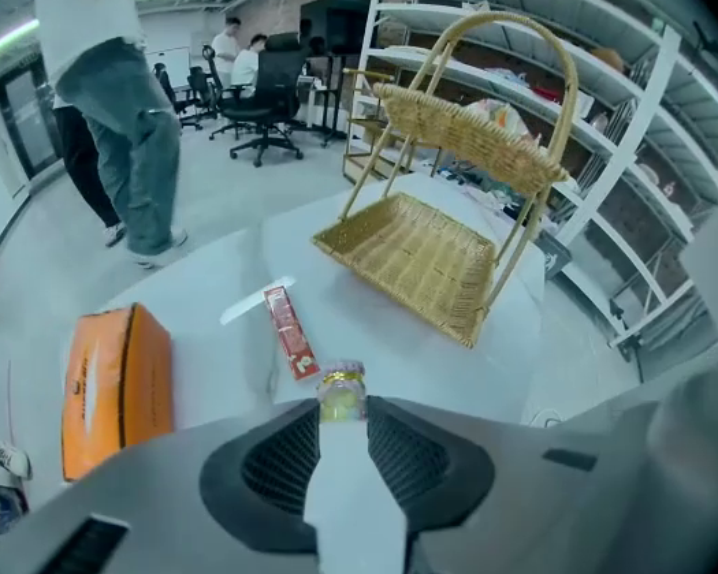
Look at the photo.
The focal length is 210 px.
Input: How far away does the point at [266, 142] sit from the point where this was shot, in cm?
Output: ~155 centimeters
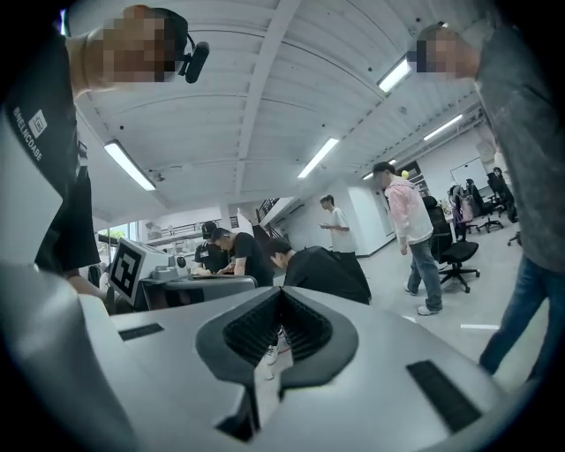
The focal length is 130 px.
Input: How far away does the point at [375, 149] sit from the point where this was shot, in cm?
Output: ~304 centimeters
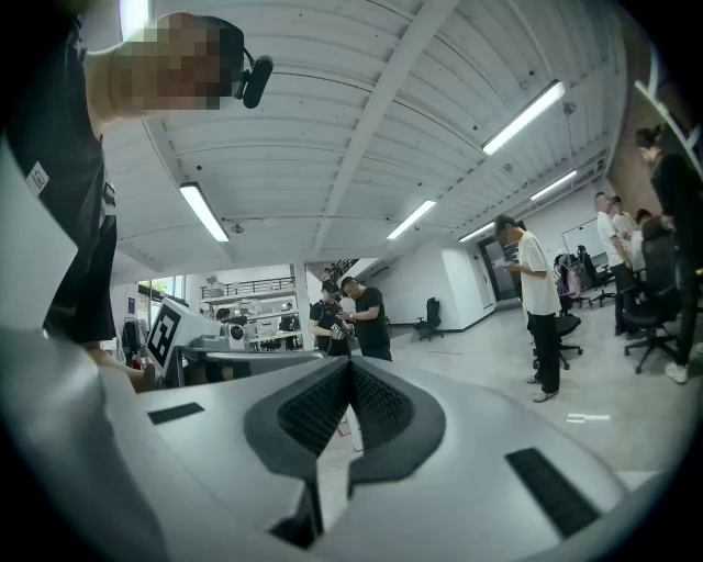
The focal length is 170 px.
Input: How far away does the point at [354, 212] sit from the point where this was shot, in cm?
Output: ~290 centimeters
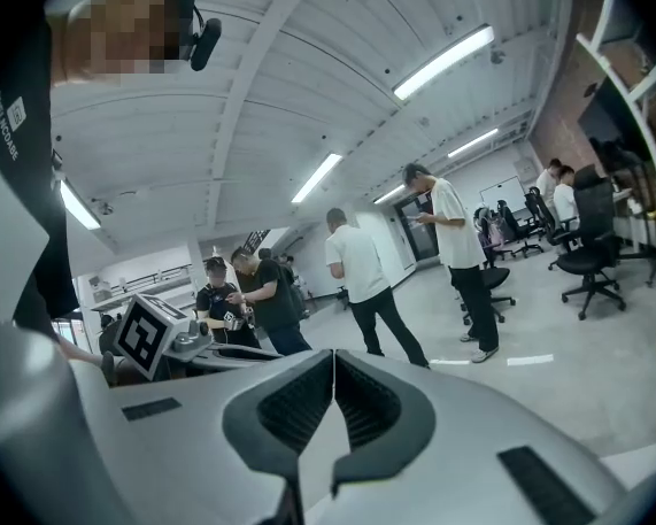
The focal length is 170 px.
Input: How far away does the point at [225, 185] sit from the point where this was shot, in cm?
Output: ~236 centimeters
